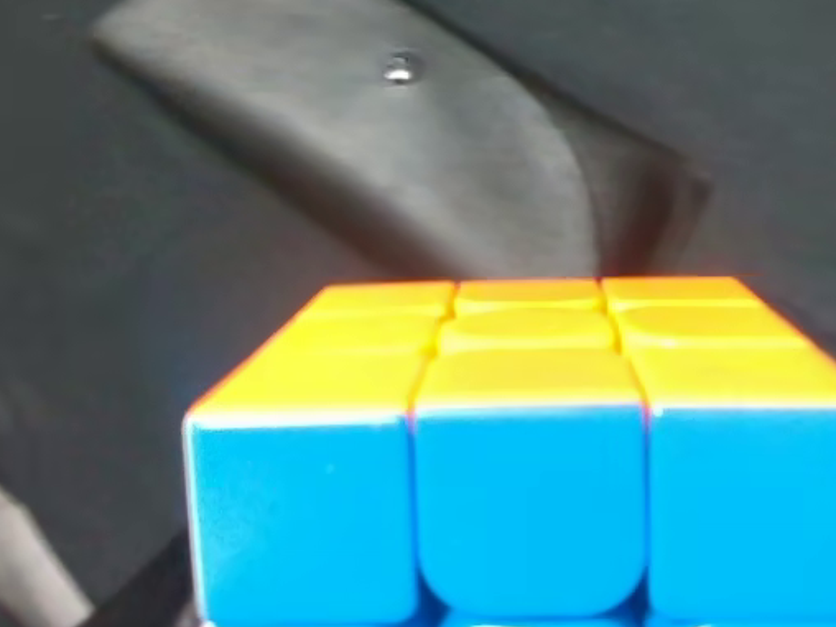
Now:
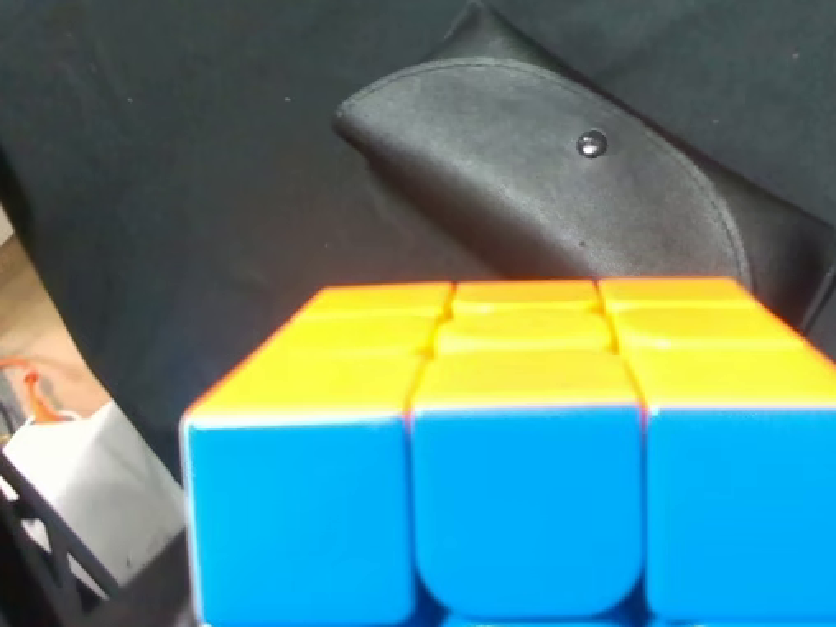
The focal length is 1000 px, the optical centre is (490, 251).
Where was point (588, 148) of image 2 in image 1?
[399, 73]
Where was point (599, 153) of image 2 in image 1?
[413, 79]
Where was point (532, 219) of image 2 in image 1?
[335, 161]
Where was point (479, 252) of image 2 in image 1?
[281, 200]
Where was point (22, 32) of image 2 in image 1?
out of view
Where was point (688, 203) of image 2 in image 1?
[518, 135]
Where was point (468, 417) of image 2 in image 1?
moved
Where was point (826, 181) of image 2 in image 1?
[676, 103]
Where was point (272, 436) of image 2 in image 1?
moved
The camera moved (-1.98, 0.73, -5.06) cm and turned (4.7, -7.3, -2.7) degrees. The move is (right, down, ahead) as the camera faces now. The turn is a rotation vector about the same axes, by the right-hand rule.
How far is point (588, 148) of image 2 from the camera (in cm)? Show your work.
Same point in image 1: (399, 73)
Lens distortion: small
Without the rotation = (399, 73) rotated by (-4.7, 7.3, 2.7) degrees = (533, 156)
Disparity in x = 533 - 588 = -55 px
Pixels from centre = 533 - 490 = 43 px
Depth = (focal length * move right - pixels from centre * move ahead) / disparity = (1000 * (-1.98) - 43 * (-5.06)) / (-55) = (-1980 - (-217.58)) / (-55) = -1762.42 / (-55) = 32.0 cm
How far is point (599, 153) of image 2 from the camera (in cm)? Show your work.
Same point in image 1: (413, 79)
Lens distortion: small
Without the rotation = (413, 79) rotated by (-4.7, 7.3, 2.7) degrees = (547, 162)
Disparity in x = 547 - 599 = -52 px
Pixels from centre = 547 - 490 = 57 px
Depth = (focal length * move right - pixels from centre * move ahead) / disparity = (1000 * (-1.98) - 57 * (-5.06)) / (-52) = (-1980 - (-288.42)) / (-52) = -1691.58 / (-52) = 32.5 cm
